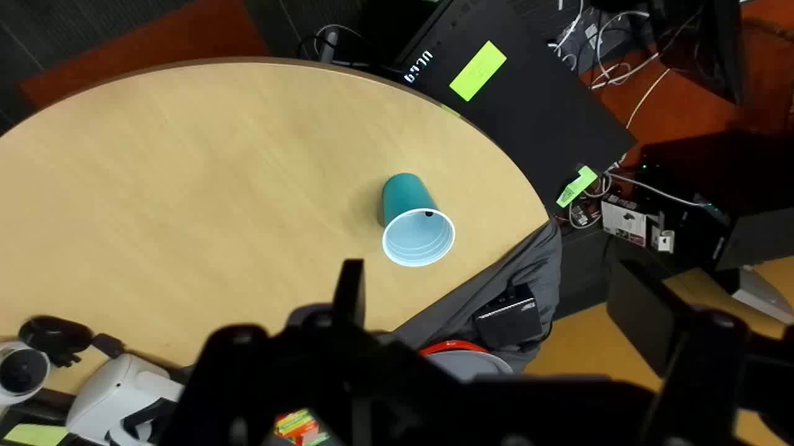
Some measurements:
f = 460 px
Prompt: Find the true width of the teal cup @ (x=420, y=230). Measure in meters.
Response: 0.088m.

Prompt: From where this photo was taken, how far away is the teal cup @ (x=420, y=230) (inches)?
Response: 25.6in.

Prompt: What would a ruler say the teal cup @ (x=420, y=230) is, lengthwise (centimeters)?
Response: 12.8cm.

